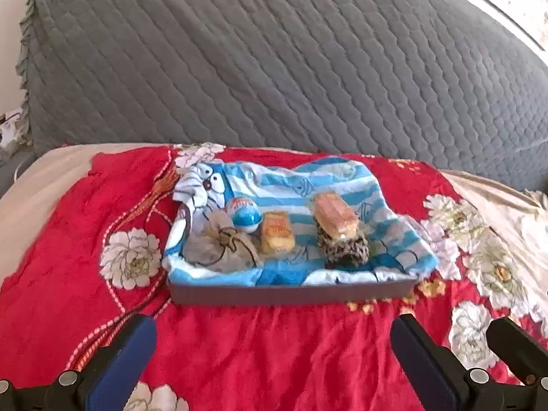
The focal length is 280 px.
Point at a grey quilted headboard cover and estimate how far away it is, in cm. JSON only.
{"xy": [182, 37], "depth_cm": 49.0}
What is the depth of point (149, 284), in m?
0.319
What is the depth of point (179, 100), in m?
0.571
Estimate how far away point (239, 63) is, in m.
0.545
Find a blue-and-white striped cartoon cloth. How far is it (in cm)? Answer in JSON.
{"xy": [398, 252], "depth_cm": 35.0}
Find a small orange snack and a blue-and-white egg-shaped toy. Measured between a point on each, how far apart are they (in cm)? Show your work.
Small orange snack: at (335, 217), depth ≈ 34.3 cm
Blue-and-white egg-shaped toy: at (241, 209), depth ≈ 36.3 cm
Gap across the image ≈ 11.9 cm
Depth gap = 36.3 - 34.3 = 2.0 cm
Total distance = sqrt(gap across the image^2 + depth gap^2) = sqrt(11.9^2 + 2.0^2) = 12.1 cm
